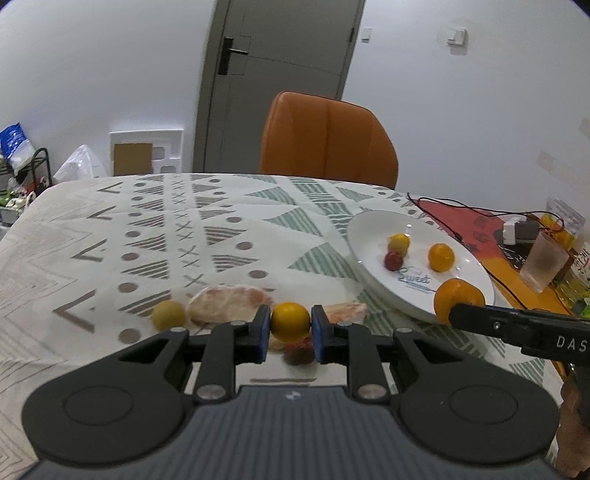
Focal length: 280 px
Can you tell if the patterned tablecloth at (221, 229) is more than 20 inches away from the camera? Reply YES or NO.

NO

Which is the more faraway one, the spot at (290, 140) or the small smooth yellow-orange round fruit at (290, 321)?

spot at (290, 140)

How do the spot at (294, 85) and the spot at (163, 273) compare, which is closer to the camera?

spot at (163, 273)

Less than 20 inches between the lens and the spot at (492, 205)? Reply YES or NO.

NO

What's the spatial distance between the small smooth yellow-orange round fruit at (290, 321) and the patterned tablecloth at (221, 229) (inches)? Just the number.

7.9

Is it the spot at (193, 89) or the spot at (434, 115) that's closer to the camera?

spot at (434, 115)

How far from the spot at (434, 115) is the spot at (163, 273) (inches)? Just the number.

46.2

